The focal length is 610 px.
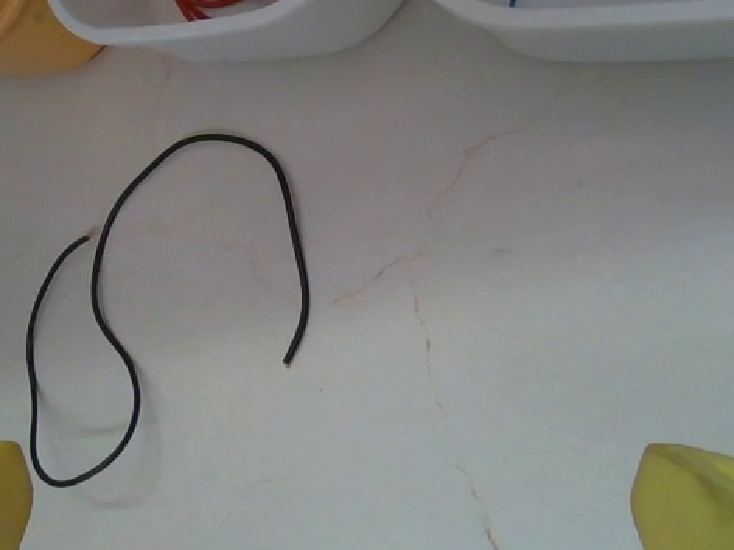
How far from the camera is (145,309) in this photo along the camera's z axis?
30.1 centimetres

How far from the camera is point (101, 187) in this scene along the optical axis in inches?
12.48

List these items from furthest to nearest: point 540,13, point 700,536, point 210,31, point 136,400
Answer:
1. point 136,400
2. point 210,31
3. point 540,13
4. point 700,536

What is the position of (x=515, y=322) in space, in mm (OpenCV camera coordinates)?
(54, 17, 228)

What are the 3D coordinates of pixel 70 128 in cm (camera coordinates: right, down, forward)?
(-16.6, -8.2, 32.8)

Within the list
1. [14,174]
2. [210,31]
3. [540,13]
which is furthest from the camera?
[14,174]

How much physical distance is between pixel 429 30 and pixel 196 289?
6.16 inches

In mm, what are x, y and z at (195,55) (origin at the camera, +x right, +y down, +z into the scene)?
(-75, -96, 258)

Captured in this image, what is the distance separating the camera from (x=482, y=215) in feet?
0.767

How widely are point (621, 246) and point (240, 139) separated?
0.549 ft

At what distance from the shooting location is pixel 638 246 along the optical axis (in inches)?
8.35

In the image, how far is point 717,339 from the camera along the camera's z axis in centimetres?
20.2

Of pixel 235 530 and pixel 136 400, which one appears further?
pixel 136 400

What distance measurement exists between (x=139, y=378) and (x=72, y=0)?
17.8 cm

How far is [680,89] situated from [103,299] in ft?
0.904

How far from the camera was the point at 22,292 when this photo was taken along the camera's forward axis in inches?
13.40

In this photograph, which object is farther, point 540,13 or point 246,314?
point 246,314

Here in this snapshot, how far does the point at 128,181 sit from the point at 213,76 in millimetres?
72

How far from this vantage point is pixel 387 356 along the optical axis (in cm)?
24.8

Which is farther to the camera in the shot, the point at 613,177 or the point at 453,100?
the point at 453,100

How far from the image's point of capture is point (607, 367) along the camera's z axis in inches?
8.46

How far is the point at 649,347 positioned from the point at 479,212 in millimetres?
74

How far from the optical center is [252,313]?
27.5 centimetres
